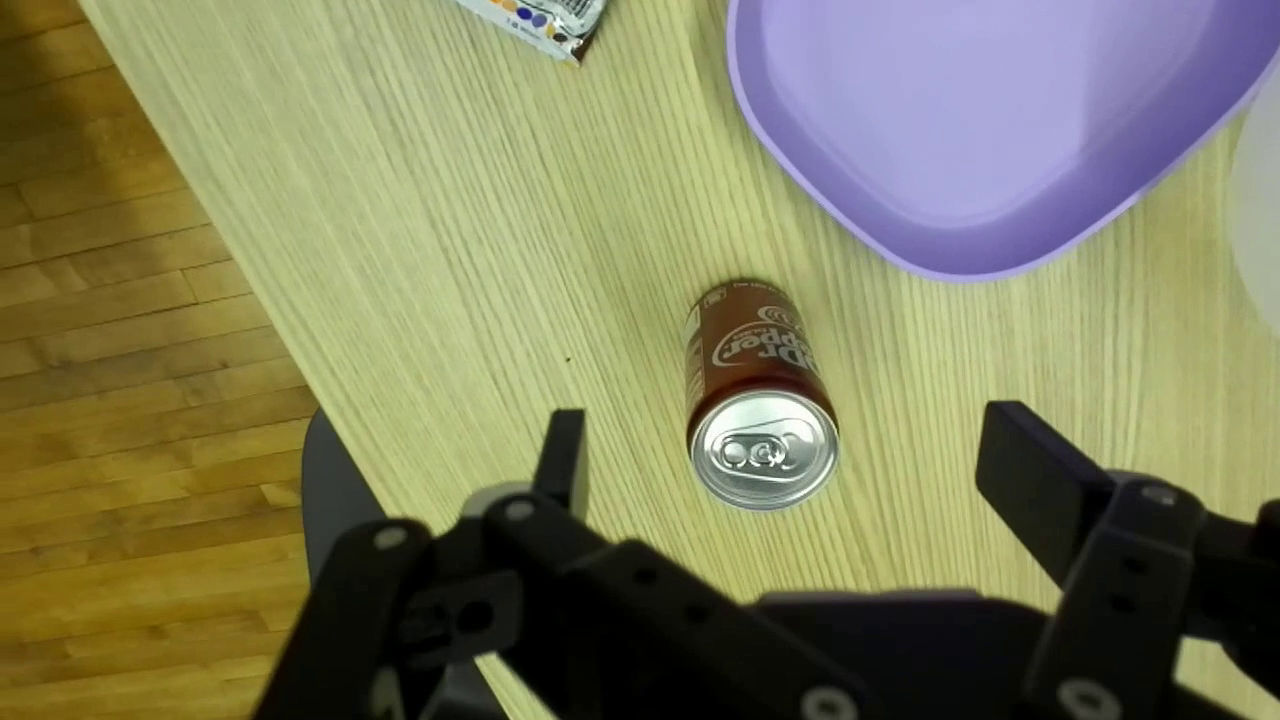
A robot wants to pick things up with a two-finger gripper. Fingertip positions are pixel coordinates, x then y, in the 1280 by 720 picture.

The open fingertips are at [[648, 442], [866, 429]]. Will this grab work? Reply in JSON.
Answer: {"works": true}

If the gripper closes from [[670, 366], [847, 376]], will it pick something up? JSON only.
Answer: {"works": true}

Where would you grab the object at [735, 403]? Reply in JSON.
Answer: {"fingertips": [[662, 422], [853, 390]]}

